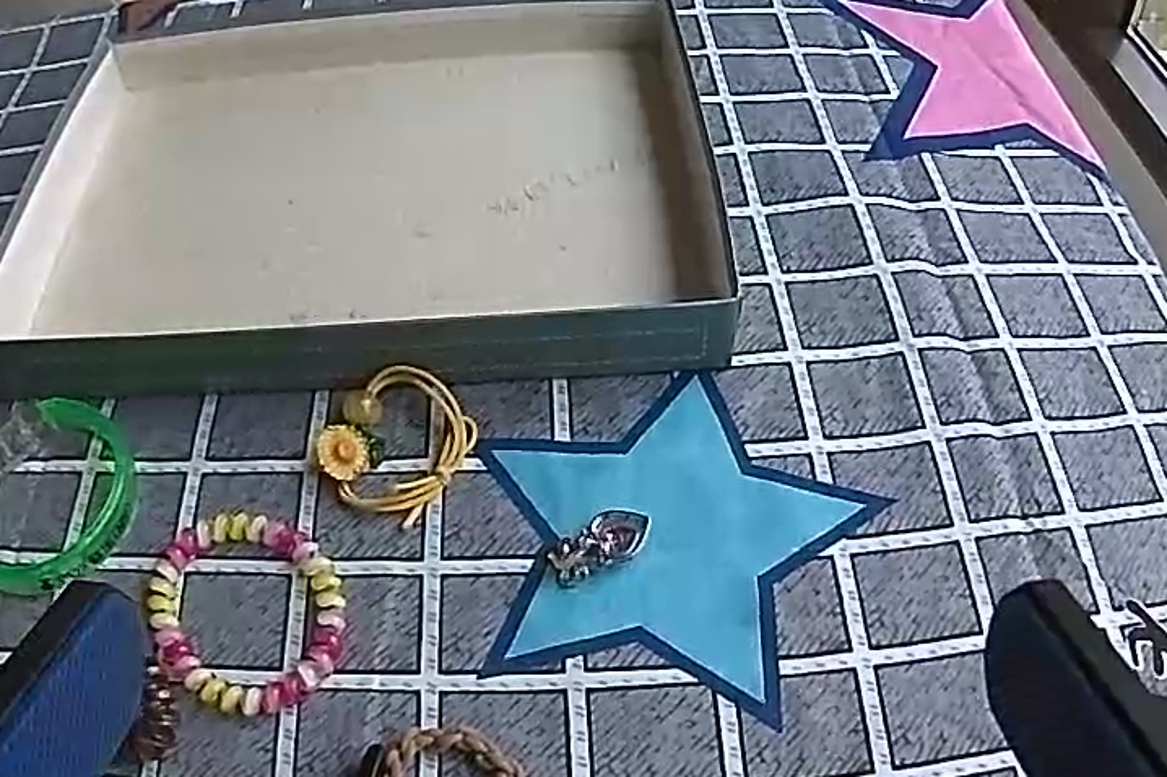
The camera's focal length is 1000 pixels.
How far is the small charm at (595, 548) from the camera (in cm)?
31.5
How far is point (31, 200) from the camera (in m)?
0.392
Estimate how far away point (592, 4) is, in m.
0.473
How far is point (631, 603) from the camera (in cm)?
29.6
